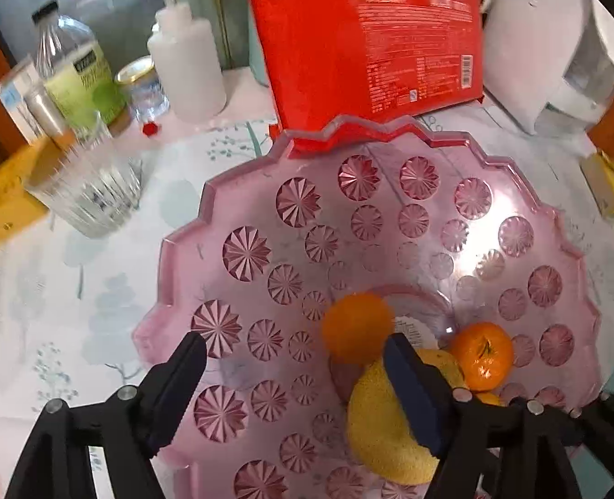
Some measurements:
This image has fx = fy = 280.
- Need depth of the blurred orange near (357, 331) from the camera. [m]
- 0.146 m.
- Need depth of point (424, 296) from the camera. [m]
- 0.183 m.
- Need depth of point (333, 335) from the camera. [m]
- 0.153 m.
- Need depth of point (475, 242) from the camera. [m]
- 0.175 m.
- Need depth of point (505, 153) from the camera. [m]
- 0.259 m.
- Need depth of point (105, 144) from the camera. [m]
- 0.158 m.
